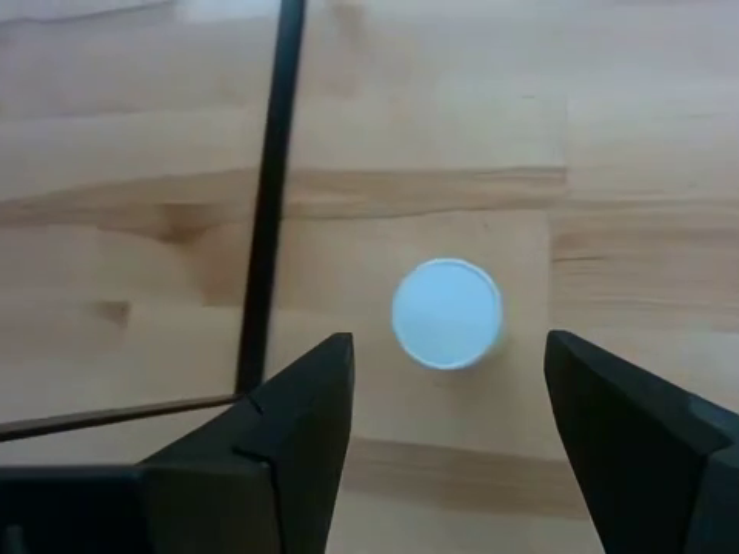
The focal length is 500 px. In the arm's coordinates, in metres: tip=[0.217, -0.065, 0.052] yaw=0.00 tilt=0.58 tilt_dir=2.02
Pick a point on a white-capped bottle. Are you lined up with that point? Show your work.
White-capped bottle: at (448, 313)
Going straight down, the gripper lands at: (469, 360)
Gap right in the picture: about -0.004 m
Gap up in the picture: about 0.011 m
Picture right, in the arm's axes = (cos(yaw), sin(yaw)) = (cos(0.00), sin(0.00)) = (1.000, 0.000)
Picture up, in the arm's axes = (-sin(yaw), cos(yaw)) = (0.000, 1.000)
Move = gap right * picture right + gap up * picture up = -0.004 * (1.000, 0.000) + 0.011 * (0.000, 1.000) = (-0.004, 0.011) m
Target = tip + move = (0.217, -0.065) + (-0.004, 0.011) = (0.213, -0.054) m
Distance to move = sqrt((-0.004)^2 + 0.011^2) = 0.012 m
Lined up (within 0.02 m)? 0.012 < 0.02, so yes
